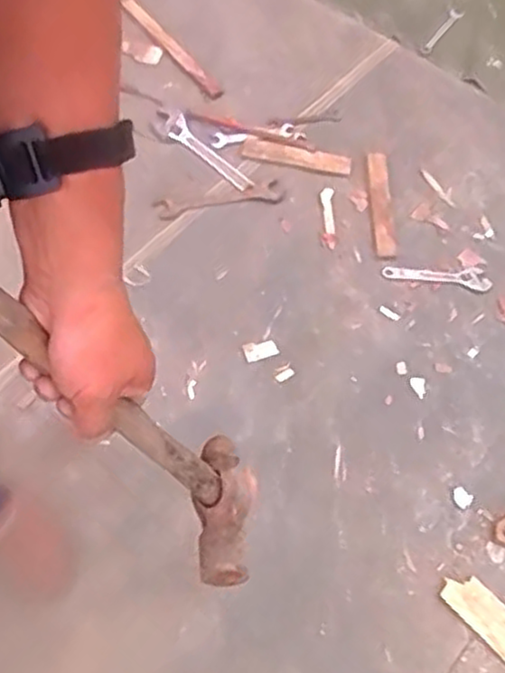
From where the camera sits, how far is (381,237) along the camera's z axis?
139.0 centimetres

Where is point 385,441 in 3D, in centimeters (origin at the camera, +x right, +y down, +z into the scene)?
(21.2, 16.9, 117.1)

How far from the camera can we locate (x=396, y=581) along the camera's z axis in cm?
106.2

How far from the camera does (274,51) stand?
63.59 inches

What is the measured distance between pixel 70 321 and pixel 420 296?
993mm

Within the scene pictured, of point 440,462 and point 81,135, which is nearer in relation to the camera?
point 81,135

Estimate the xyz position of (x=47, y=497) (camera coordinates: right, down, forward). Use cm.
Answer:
(-31.0, 24.3, 106.1)

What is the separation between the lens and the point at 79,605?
97.6 centimetres

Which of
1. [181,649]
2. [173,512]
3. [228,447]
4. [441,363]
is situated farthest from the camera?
[441,363]

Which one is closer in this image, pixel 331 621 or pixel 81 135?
pixel 81 135

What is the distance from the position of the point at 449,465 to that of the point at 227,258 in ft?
1.745

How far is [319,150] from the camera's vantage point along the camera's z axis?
1.474 metres

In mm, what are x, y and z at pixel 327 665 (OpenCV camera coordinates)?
(102, 452, 989)

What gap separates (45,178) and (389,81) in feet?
4.526

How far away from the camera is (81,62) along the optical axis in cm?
35.7

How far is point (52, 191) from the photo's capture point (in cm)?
39.2

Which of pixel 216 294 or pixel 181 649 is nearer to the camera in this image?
pixel 181 649

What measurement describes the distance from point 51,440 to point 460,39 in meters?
1.298

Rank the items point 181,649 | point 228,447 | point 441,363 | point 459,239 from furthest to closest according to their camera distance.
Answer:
point 459,239, point 441,363, point 181,649, point 228,447

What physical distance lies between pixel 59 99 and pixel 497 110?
143.4cm

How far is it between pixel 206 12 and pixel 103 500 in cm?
118.4

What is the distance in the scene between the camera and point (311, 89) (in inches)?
61.72

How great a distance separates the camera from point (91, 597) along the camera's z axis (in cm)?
98.5
